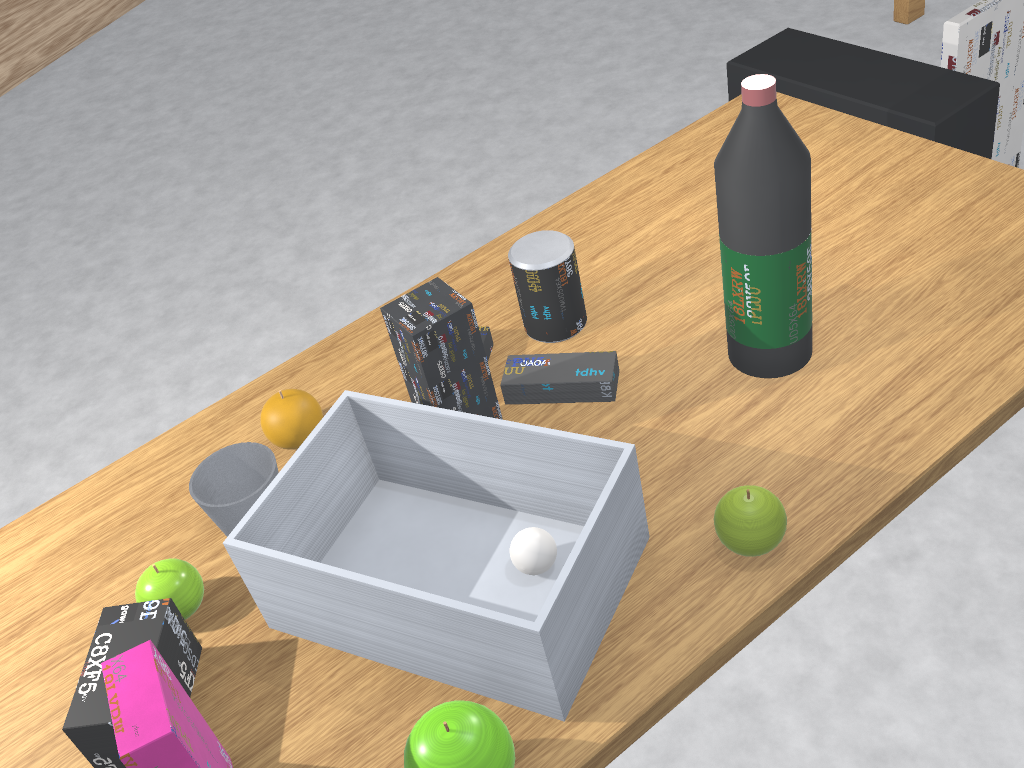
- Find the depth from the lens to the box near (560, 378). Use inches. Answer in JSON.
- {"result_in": 44.5}
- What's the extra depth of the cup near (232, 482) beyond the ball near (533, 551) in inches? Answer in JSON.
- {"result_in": 5.6}
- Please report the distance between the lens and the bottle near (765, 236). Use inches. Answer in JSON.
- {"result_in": 39.3}
